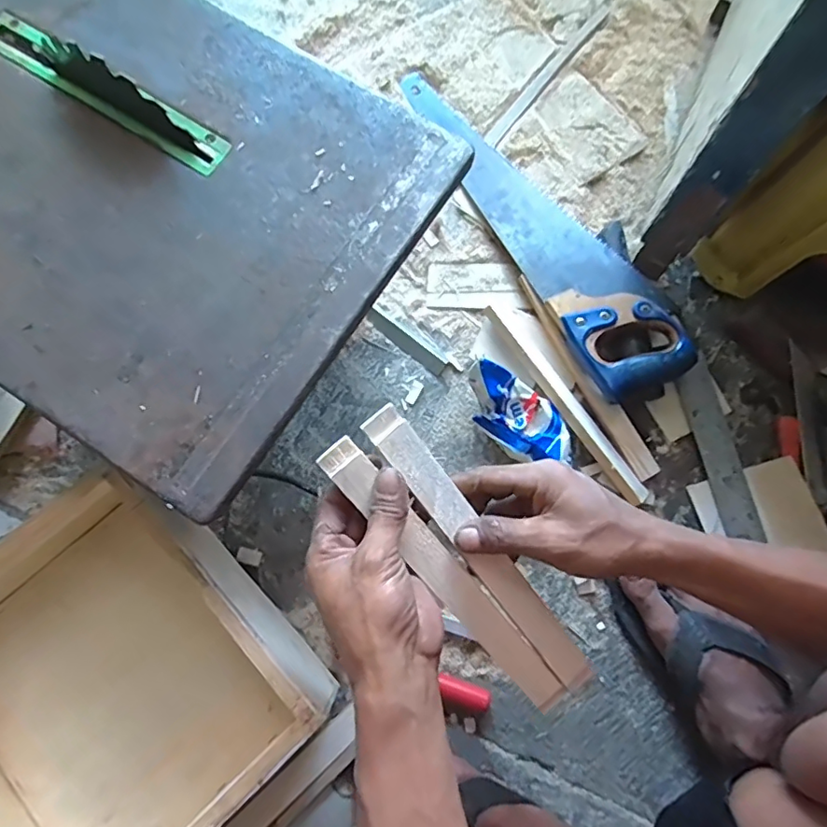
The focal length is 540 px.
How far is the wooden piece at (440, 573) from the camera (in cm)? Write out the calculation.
Endpoints: (329, 447), (556, 699)
True span ≈ 23.9 cm
Span in pixels = √((556 − 329)² + (699 − 447)²) = 339 px
Distance = focal length × true span ÷ span in pixels = 540 × 23.9 ÷ 339 = 38.1 cm
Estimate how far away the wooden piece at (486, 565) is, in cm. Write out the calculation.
Endpoints: (374, 413), (583, 681)
True span ≈ 24.1 cm
Span in pixels = √((583 − 374)² + (681 − 413)²) = 340 px
Distance = focal length × true span ÷ span in pixels = 540 × 24.1 ÷ 340 = 38.3 cm
